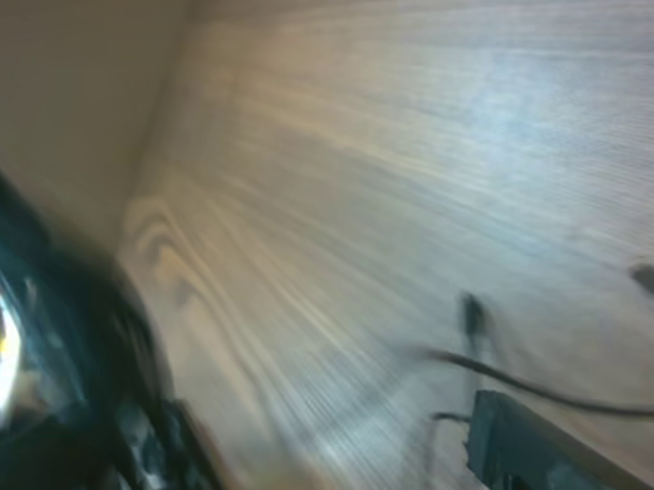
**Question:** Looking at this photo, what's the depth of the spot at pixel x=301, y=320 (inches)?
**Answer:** Approximately 17 in.

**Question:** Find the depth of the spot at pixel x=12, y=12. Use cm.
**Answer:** Estimated at 63 cm.

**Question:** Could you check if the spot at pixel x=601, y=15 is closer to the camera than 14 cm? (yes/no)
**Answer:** no

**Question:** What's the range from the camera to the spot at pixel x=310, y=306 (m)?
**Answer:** 0.43 m.

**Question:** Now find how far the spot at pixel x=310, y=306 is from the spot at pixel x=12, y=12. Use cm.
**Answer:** approx 60 cm

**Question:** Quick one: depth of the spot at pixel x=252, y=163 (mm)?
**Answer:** Roughly 540 mm from the viewpoint.

